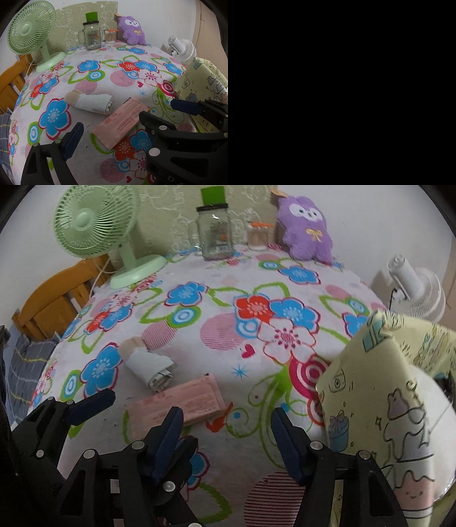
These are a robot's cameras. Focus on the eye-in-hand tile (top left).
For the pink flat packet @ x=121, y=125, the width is 0.038 meters.
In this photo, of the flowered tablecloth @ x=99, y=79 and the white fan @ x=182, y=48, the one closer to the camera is the flowered tablecloth.
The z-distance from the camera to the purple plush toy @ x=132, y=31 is 0.348 meters.
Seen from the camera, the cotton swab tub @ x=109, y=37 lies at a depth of 0.383 meters.
